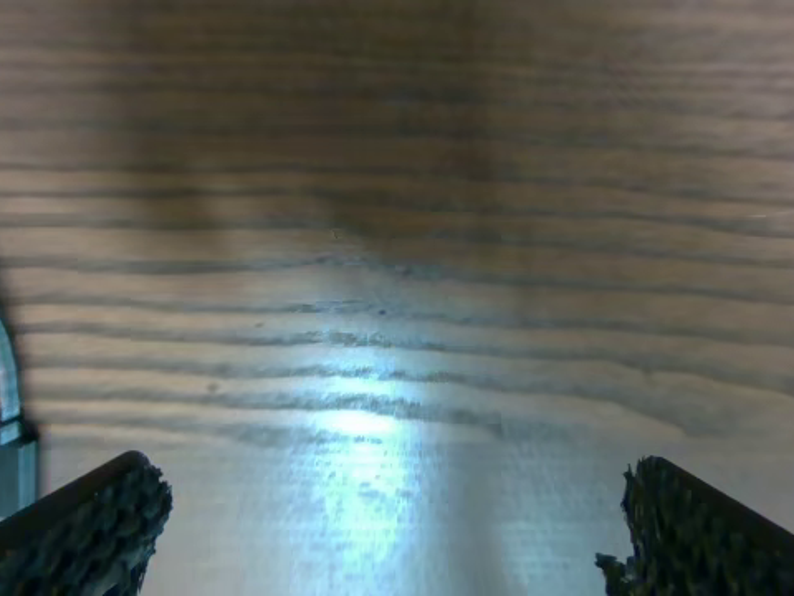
To reach the black plug at column 10, row 439, the hand has to go left.
Ignoring sideways offset, the black plug at column 10, row 439 is ahead of the fingertips along the approach axis by 5.2 cm.
